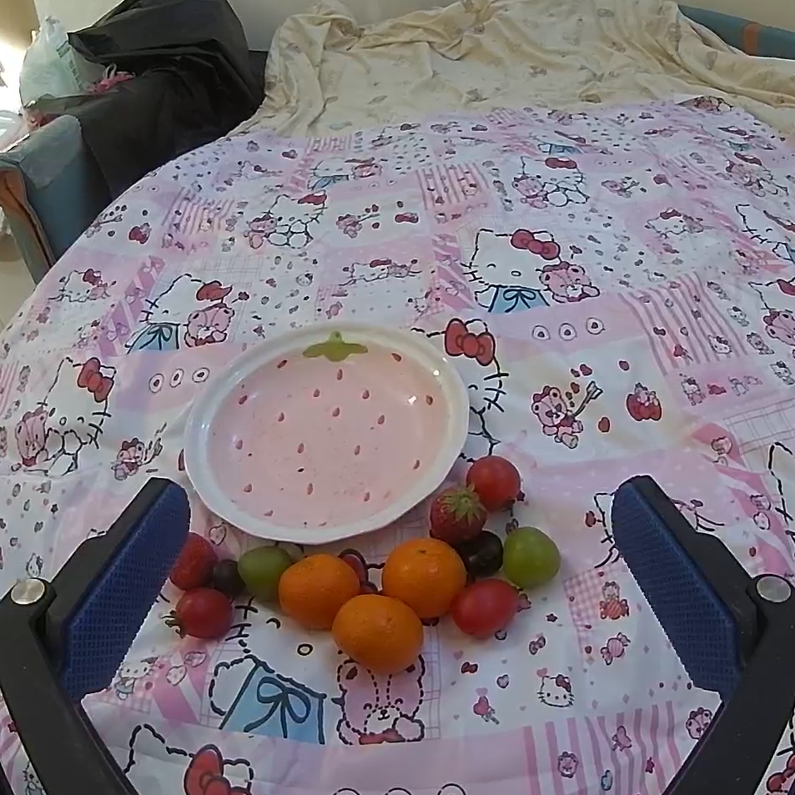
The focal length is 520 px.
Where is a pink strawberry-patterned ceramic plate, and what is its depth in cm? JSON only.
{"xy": [221, 460], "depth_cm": 34.2}
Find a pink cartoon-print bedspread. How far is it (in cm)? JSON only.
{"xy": [713, 364], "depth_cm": 33.0}
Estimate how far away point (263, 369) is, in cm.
40.4
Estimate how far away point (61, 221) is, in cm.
56.8
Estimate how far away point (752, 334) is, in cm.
34.4
